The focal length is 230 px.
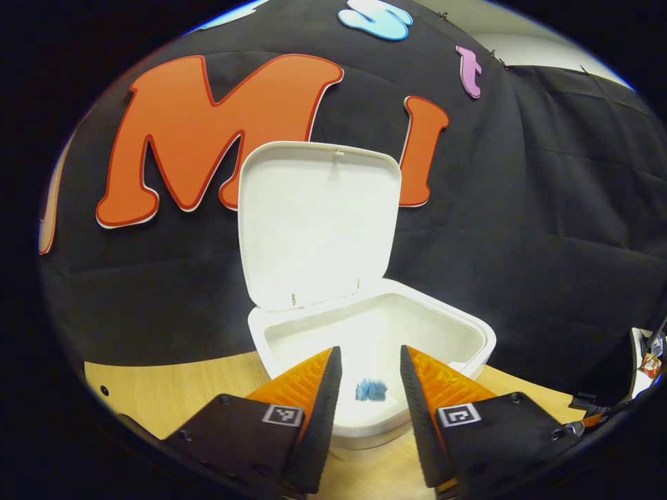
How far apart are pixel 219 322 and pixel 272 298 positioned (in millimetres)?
194

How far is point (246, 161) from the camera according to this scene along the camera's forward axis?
16.7 cm

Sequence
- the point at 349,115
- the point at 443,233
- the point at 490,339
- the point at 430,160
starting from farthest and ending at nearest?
1. the point at 443,233
2. the point at 430,160
3. the point at 349,115
4. the point at 490,339

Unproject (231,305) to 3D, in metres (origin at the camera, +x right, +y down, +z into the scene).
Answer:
(-0.175, 0.103, 0.336)

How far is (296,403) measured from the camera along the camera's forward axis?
74 mm

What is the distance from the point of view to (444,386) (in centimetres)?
7.6

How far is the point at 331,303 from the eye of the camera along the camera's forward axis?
260 millimetres

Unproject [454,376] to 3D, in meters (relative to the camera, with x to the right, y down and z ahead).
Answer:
(0.058, 0.073, 0.082)

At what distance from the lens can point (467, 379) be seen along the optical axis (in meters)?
0.076

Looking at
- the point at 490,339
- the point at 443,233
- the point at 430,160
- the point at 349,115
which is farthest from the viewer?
the point at 443,233

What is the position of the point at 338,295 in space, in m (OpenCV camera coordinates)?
(0.005, 0.064, 0.270)

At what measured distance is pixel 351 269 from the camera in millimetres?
268

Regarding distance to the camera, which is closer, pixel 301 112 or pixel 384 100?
pixel 301 112

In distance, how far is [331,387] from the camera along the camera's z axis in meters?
0.088

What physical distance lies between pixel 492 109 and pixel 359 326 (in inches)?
33.33

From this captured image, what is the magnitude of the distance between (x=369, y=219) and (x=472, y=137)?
0.521 metres

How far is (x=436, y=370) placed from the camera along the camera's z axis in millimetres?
92

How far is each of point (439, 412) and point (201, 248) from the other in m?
0.326

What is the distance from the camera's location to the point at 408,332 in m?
0.270

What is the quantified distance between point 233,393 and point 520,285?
82.8 cm

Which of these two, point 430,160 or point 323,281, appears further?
point 430,160

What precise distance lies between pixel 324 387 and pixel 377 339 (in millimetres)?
264

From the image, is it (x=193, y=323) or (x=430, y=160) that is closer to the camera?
(x=193, y=323)
